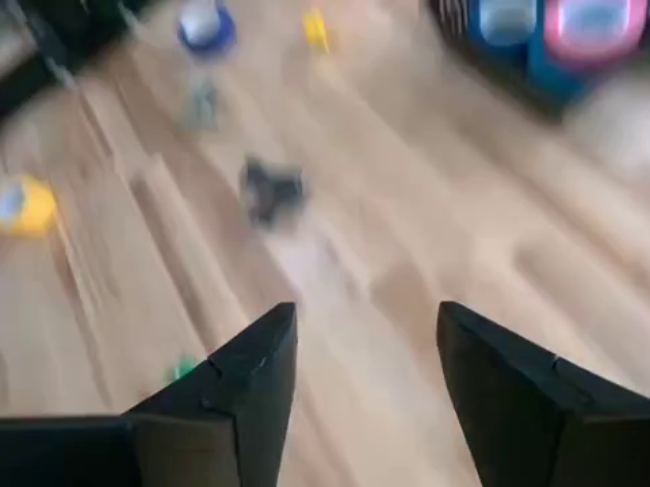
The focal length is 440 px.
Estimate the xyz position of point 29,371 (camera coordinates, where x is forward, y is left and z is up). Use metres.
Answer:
(0.397, 0.269, -0.116)

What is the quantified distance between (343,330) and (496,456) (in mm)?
243

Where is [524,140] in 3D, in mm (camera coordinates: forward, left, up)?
(328, -152, 79)

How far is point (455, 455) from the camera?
0.874 ft

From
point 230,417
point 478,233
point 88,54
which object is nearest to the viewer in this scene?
point 230,417

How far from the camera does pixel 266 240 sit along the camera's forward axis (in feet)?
1.209

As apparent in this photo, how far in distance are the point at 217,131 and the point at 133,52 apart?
20.1 centimetres

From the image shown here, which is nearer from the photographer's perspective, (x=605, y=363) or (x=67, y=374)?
(x=605, y=363)

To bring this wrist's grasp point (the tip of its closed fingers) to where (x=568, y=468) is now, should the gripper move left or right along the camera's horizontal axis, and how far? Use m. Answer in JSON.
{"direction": "right", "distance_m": 0.020}

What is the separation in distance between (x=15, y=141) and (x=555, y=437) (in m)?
0.652

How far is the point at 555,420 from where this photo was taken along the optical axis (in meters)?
0.060

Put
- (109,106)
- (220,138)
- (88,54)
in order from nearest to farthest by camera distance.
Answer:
(220,138) → (109,106) → (88,54)

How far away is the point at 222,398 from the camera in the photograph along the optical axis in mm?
62

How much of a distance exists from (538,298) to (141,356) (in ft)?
1.015

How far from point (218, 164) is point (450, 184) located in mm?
217

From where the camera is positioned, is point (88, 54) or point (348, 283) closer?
point (348, 283)

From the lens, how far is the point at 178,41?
51.2cm

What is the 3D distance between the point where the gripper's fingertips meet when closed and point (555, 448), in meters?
0.054

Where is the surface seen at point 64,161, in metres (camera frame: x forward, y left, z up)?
(0.494, 0.294, 0.093)

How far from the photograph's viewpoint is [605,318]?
267 mm

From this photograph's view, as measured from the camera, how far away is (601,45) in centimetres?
28.0

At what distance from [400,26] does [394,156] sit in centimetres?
14.4

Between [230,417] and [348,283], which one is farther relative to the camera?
[348,283]

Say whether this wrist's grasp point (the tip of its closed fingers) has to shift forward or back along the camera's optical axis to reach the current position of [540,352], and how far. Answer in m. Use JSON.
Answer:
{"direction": "back", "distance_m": 0.033}

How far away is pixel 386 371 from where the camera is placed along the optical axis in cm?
29.8

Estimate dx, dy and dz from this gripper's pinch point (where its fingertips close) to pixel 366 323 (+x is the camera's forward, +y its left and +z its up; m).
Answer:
(0.206, -0.018, -0.039)

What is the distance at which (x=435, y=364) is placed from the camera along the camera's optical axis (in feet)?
0.949
